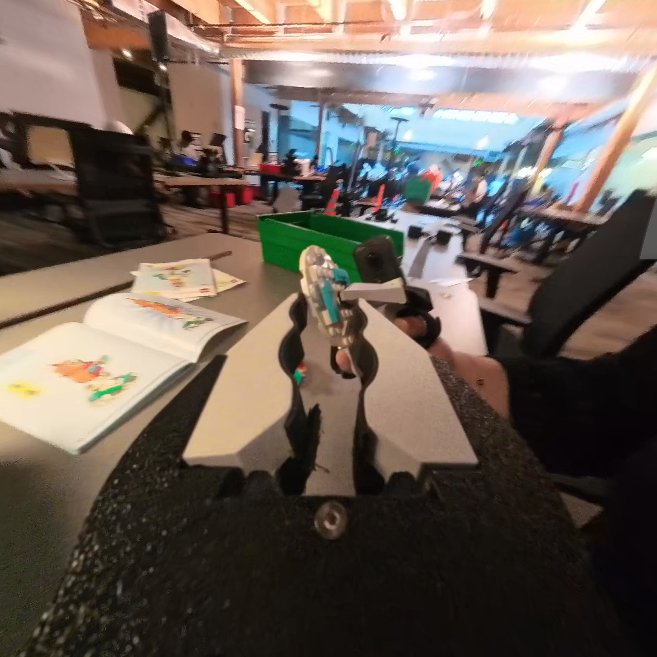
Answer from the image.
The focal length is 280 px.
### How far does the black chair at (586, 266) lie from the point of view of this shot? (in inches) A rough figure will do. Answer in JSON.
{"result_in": 31}

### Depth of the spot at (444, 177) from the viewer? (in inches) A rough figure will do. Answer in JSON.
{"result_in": 196}

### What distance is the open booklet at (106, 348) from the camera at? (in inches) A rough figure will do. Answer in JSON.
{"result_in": 12}

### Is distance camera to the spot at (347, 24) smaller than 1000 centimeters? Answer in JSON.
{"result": true}

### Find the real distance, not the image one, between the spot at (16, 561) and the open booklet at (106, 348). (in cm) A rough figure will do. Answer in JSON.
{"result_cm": 20}

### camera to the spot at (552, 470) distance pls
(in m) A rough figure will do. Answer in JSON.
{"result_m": 0.29}

